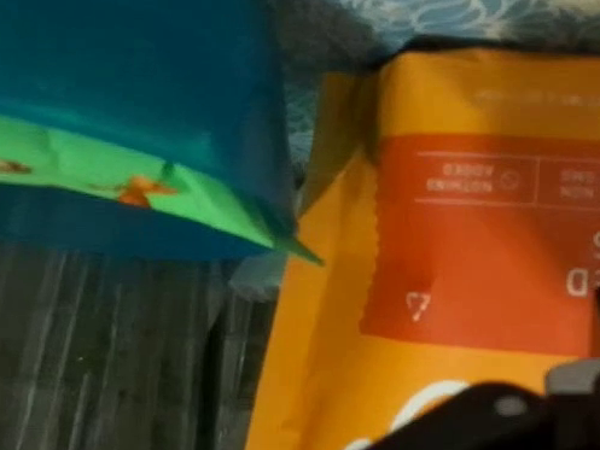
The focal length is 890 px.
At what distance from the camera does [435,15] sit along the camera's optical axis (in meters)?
0.182

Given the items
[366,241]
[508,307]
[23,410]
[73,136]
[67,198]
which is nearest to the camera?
[73,136]

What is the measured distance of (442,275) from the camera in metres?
0.176

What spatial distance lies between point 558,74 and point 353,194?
0.055 meters

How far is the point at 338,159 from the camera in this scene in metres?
0.212

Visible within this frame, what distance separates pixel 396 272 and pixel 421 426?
7.1cm

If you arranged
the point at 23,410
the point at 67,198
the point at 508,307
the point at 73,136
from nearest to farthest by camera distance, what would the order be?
the point at 73,136 → the point at 508,307 → the point at 67,198 → the point at 23,410

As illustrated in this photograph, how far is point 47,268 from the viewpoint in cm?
33.0

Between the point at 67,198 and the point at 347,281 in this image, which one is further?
the point at 67,198

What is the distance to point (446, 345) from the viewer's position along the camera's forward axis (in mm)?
173

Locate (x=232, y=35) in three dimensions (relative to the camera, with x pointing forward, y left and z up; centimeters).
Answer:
(16.4, 1.1, 3.4)

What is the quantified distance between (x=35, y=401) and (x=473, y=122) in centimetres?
21.8

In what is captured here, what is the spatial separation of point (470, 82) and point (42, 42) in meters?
0.083

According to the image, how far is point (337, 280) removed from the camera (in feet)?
0.662

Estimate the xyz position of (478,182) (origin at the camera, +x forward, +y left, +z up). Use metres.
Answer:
(0.176, -0.036, 0.009)

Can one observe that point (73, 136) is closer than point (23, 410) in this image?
Yes

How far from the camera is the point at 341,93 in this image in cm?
21.6

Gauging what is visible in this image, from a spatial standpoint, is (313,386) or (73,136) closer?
(73,136)

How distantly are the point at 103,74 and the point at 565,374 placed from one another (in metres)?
0.085

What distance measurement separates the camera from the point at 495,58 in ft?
0.597

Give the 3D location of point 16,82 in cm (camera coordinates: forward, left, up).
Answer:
(13.5, 3.9, 2.0)

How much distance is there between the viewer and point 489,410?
0.115 m

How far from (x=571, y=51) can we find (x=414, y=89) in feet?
0.115
